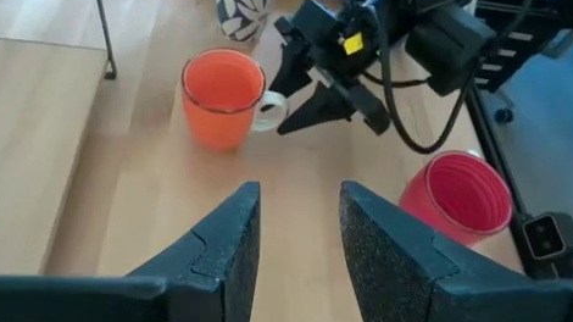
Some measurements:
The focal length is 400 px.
the orange mug seen at (224, 79) width estimate - 93 millimetres
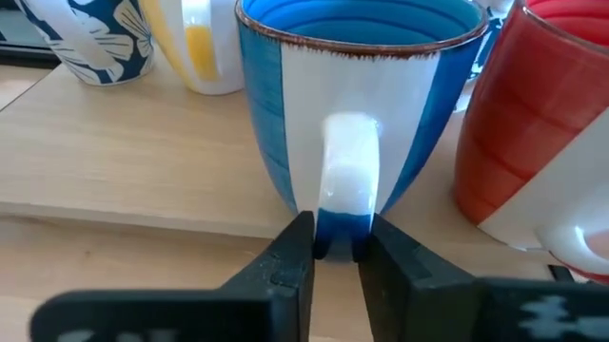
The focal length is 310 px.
the handle seen at (352, 164) width estimate - 15 millimetres
